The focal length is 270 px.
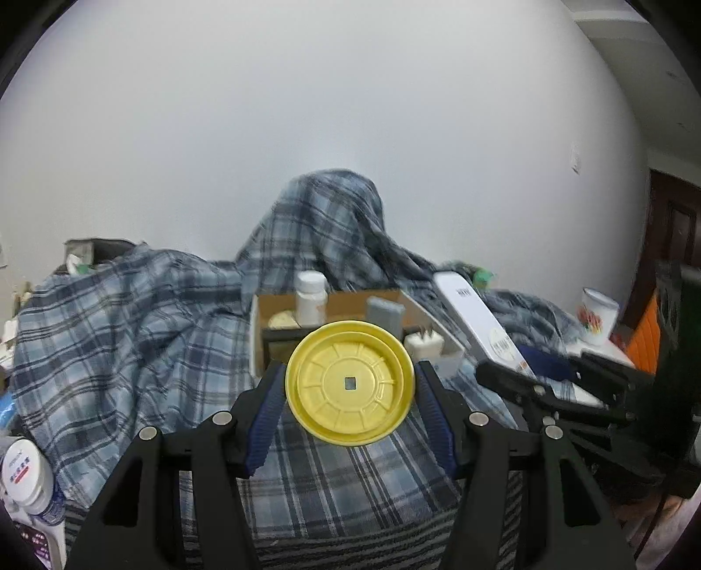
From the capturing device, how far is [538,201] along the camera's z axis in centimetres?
77.4

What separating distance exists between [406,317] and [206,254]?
0.41 m

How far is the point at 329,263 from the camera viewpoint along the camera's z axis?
1.387ft

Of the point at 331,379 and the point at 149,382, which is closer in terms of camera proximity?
the point at 331,379

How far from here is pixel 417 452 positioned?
20.8cm

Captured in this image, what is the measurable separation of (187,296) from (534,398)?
0.43 metres

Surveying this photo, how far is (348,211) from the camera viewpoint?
0.42 meters

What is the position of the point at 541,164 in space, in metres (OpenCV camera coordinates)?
(0.699, -0.480, 0.713)

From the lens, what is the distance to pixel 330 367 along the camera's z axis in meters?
0.12

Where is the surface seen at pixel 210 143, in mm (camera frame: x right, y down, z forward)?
(-273, -298, 414)

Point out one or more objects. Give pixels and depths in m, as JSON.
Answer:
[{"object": "yellow lid", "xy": [349, 387], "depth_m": 0.113}]

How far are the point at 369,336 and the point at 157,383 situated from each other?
247mm

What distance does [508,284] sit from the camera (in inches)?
34.46

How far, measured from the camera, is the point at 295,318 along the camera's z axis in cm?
31.8

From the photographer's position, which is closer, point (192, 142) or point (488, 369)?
point (488, 369)

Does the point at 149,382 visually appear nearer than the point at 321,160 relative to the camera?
Yes

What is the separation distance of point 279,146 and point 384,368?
50.6cm

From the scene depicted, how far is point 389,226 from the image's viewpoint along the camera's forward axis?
622mm
